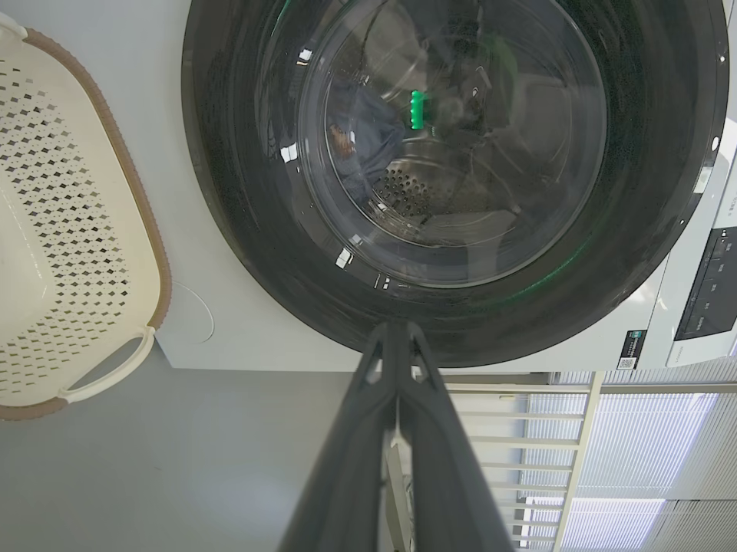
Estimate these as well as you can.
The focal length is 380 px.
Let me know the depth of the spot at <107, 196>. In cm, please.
about 40.7 centimetres
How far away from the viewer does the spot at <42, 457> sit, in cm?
about 43.1 centimetres
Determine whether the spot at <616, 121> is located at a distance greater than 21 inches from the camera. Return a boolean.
false
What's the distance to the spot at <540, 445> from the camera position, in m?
about 1.510 metres
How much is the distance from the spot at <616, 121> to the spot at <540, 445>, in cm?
about 155.8 centimetres
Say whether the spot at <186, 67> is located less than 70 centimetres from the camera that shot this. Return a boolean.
true
